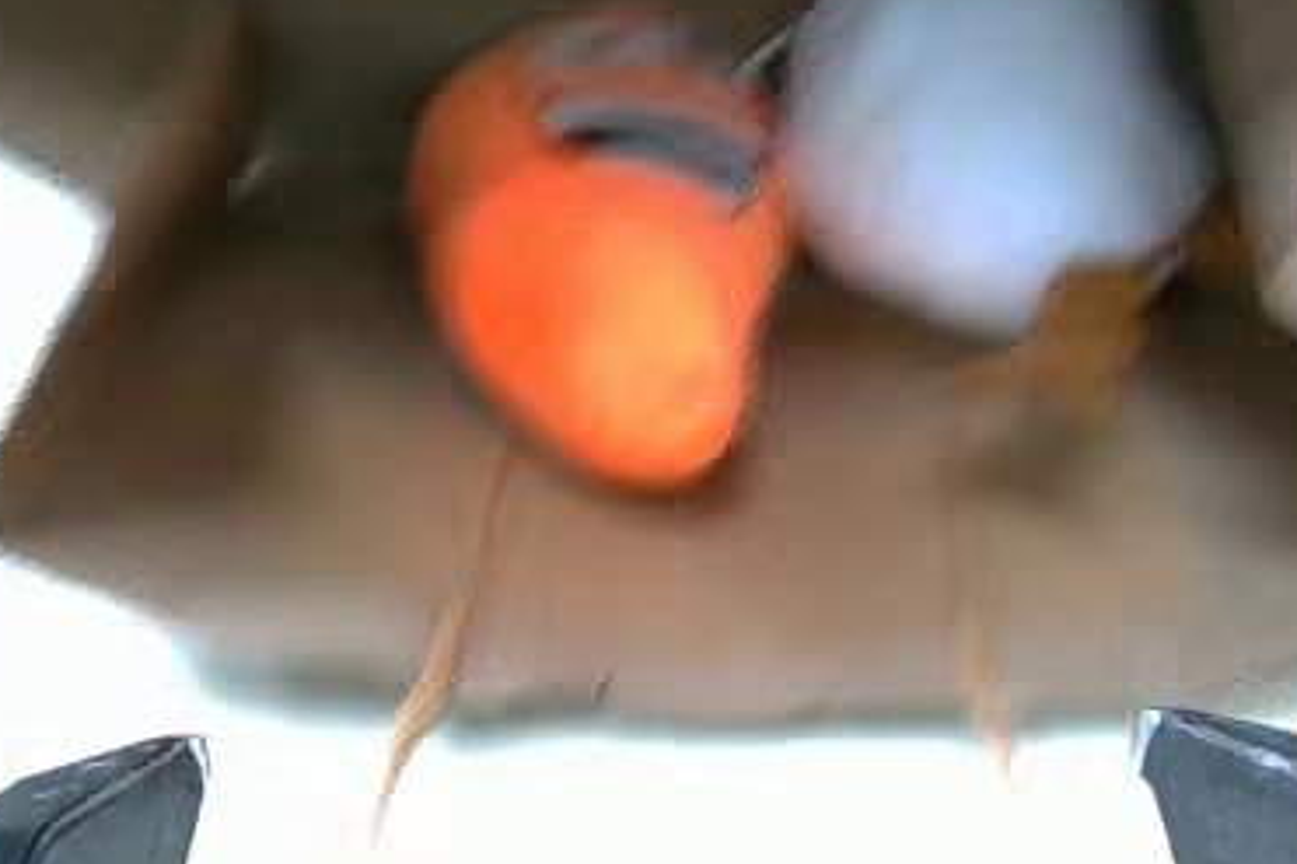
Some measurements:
> Which way should the camera pan to bring the white oval plush toy seen at x=994, y=134 to the centre of the view, right or left?
right
> If the white oval plush toy seen at x=994, y=134 were pushed sideways until it fit snugly against the orange plush toy seen at x=599, y=208, which way would it travel in the photo, right or left?
left
